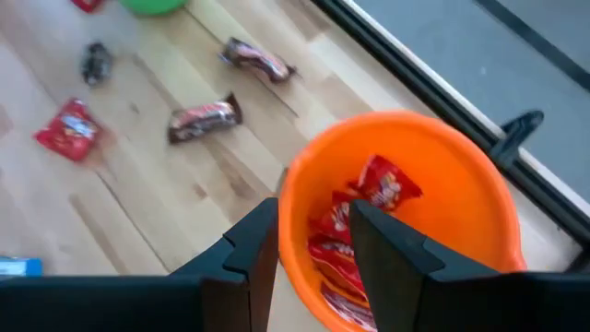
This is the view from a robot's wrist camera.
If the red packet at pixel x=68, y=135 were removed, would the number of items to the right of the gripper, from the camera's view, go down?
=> no
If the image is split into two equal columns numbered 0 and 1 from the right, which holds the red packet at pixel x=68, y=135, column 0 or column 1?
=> column 1
